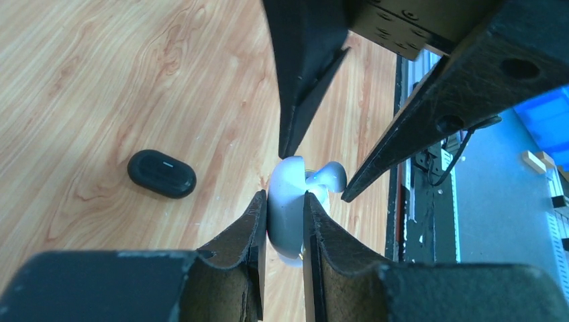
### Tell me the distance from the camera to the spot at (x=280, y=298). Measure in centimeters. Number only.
32.3

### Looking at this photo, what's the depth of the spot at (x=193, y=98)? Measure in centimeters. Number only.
35.5

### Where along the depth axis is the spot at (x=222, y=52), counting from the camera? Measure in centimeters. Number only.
39.9

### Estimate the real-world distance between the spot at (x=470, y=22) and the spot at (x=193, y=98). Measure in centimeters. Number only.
32.3

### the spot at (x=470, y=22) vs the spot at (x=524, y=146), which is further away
spot at (x=524, y=146)

